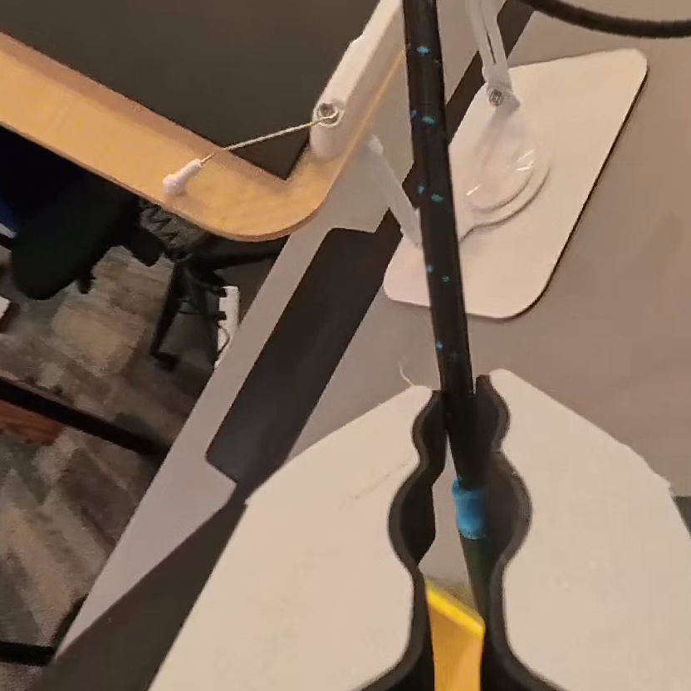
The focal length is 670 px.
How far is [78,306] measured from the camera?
332.3 cm

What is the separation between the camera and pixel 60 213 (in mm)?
1976

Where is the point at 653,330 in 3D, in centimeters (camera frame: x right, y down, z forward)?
(18.2, -0.8, 37.4)

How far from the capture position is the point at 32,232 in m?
2.021

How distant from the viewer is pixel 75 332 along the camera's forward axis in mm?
3192

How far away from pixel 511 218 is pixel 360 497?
17.49 inches

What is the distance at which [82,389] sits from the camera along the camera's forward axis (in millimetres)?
2851

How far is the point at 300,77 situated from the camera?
0.393 m

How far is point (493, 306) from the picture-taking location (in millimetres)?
471

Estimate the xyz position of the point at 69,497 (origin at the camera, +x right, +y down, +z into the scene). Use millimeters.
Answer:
(-937, 554, 2491)

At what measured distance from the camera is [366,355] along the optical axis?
554mm

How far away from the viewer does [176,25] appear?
1.334ft

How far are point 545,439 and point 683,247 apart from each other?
0.343 meters

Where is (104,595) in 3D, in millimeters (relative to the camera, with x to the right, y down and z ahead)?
(-226, 246, 665)
